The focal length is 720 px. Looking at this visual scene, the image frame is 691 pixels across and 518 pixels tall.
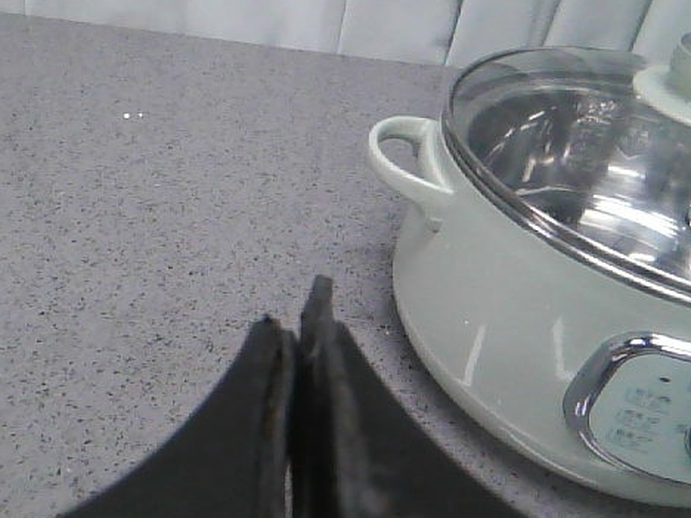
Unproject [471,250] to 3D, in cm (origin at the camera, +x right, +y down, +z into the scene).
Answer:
(5.7, -0.4, 33.3)

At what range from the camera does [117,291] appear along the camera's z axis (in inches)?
16.81

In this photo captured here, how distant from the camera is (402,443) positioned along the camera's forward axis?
84mm

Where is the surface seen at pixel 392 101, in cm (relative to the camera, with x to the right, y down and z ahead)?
(4.4, -14.9, 67.8)

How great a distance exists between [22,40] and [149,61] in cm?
12.1

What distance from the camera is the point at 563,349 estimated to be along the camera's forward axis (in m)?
0.313

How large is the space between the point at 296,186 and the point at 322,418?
1.474ft

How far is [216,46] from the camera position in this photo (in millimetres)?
717

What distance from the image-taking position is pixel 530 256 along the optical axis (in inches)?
12.08

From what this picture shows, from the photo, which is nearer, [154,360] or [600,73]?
[154,360]

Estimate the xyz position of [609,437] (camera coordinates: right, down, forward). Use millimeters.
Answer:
(109, 74, 316)

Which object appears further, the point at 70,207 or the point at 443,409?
the point at 70,207

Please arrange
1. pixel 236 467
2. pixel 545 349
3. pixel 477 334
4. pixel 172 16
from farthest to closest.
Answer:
pixel 172 16
pixel 477 334
pixel 545 349
pixel 236 467

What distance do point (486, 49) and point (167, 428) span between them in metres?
0.545

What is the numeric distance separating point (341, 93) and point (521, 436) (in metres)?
0.414

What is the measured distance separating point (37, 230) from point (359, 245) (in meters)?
0.211

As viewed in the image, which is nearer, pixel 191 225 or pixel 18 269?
pixel 18 269

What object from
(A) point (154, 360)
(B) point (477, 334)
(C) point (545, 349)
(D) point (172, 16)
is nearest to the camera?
(C) point (545, 349)

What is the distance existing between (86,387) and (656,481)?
10.62 inches

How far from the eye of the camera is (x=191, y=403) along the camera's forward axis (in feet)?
1.228

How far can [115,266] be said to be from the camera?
443 millimetres

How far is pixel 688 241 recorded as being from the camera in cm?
44.4

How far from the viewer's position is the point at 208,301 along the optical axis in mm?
432
